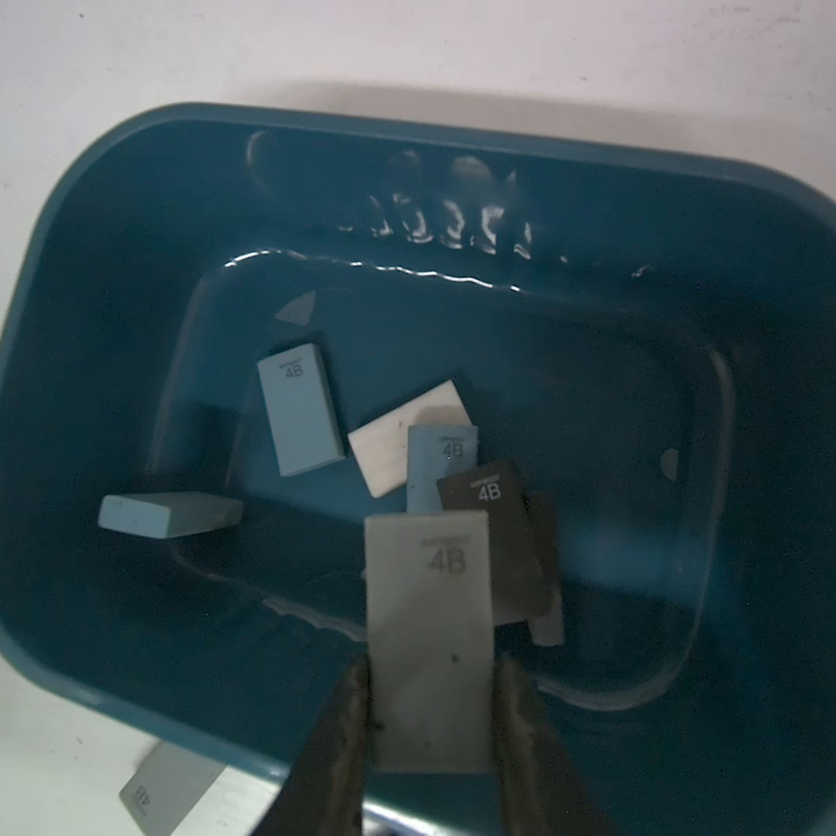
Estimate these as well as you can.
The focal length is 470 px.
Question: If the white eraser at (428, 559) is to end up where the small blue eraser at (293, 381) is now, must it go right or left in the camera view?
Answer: left

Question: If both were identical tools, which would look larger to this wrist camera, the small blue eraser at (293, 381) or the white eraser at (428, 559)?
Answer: the white eraser

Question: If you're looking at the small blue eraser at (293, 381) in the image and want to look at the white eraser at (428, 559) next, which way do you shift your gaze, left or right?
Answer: right

